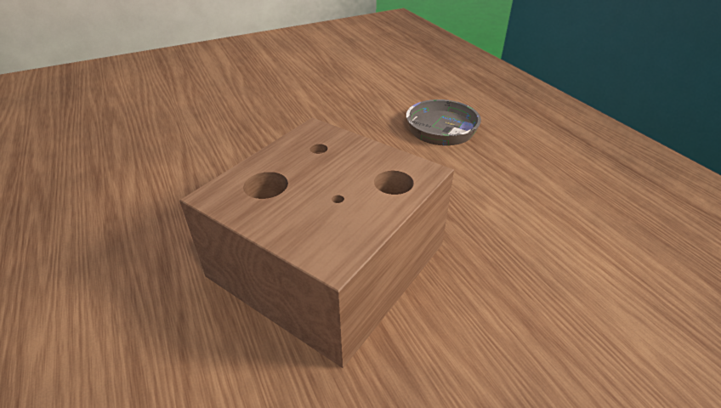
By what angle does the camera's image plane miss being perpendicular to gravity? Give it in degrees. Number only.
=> 50
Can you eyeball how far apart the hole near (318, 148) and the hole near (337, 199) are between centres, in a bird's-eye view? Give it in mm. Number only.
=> 47
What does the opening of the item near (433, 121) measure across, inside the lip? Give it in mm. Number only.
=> 57
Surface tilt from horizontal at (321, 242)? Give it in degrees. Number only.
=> 0
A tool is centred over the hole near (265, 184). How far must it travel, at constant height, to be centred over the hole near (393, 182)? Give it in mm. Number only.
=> 66
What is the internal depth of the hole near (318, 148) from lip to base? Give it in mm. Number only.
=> 6
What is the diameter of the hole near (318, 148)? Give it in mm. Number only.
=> 10
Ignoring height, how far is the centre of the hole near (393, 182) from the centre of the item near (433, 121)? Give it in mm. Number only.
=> 161
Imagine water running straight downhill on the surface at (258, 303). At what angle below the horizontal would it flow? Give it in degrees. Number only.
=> 90
